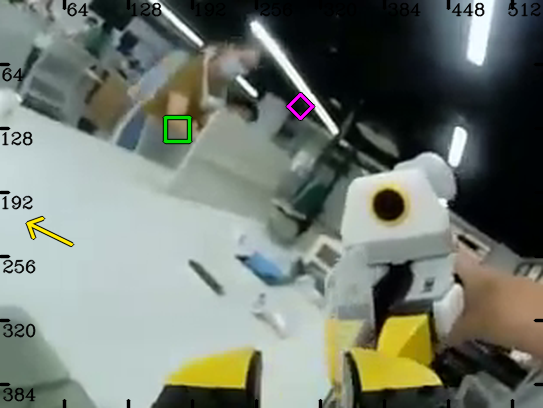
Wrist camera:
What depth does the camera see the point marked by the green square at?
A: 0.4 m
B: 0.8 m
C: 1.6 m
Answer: C
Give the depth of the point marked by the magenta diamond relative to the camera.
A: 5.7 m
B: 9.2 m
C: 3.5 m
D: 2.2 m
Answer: A
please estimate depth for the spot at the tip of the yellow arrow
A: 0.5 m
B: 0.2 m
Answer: A
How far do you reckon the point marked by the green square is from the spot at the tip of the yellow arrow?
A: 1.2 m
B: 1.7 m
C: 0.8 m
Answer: A
